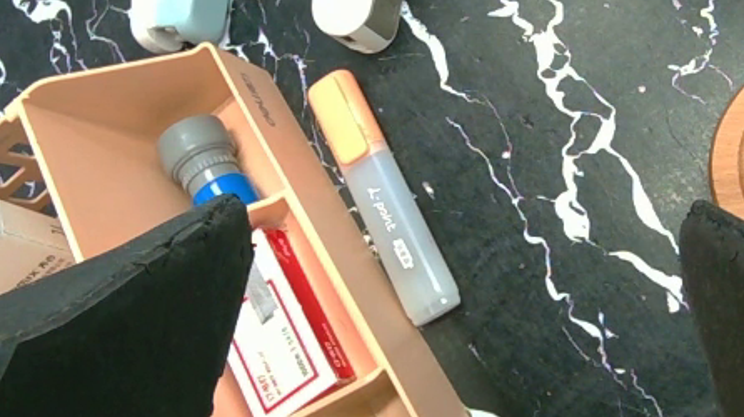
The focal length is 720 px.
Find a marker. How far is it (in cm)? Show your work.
Position in the image: (411, 257)
Endpoints: (324, 79), (439, 316)
Apparent size = √((439 - 324)² + (316 - 79)²) = 263 px
Physical size ≈ 11.4 cm
Distance = focal length · physical size / apparent size = 720 · 11.4 / 263 = 31.2 cm
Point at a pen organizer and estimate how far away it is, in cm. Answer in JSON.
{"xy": [62, 157], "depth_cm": 27.7}
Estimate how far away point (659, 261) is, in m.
0.27
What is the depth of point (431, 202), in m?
0.31
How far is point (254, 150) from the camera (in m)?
0.34
